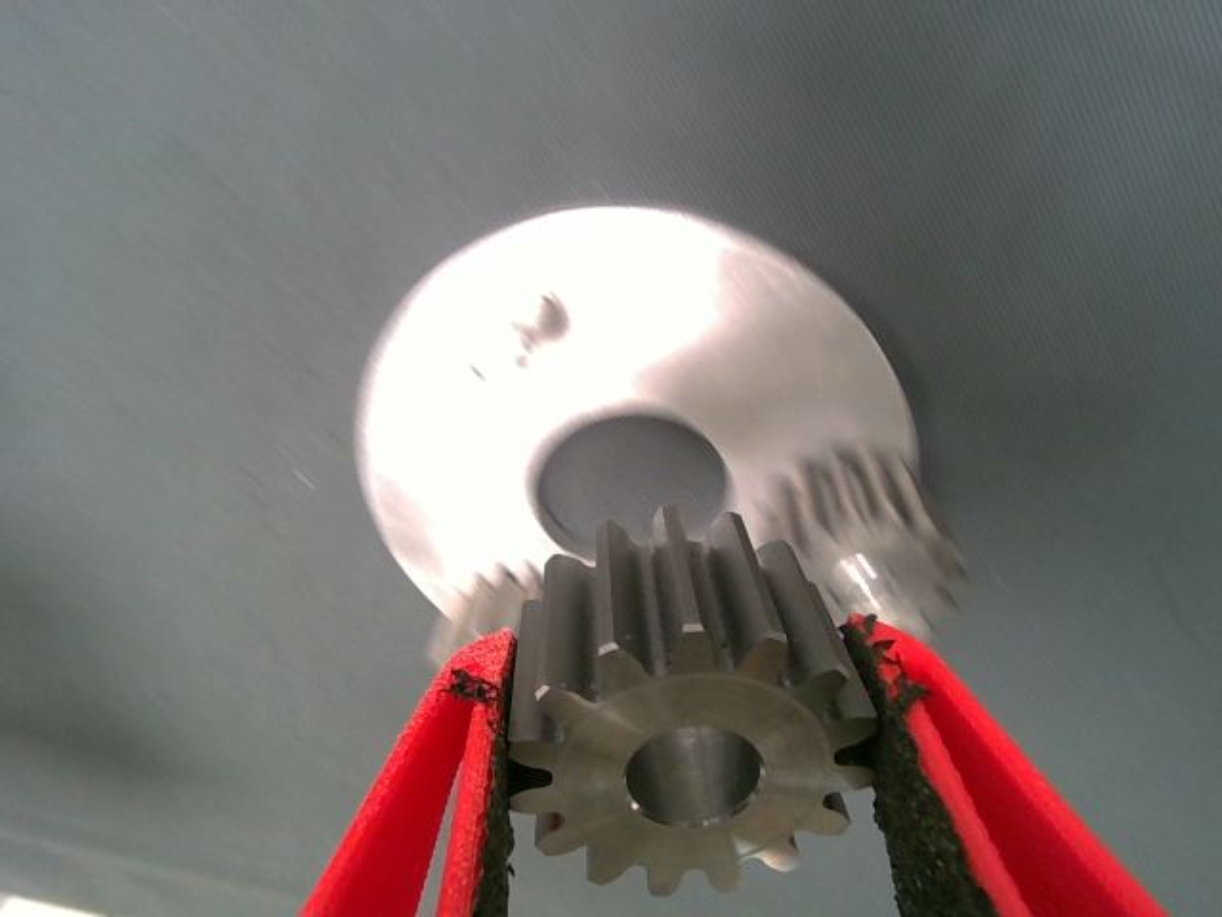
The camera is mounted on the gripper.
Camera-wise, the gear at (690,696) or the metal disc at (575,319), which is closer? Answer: the gear
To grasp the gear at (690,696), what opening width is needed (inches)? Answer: 1.5 inches
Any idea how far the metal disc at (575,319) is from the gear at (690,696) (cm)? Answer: 10.9 centimeters
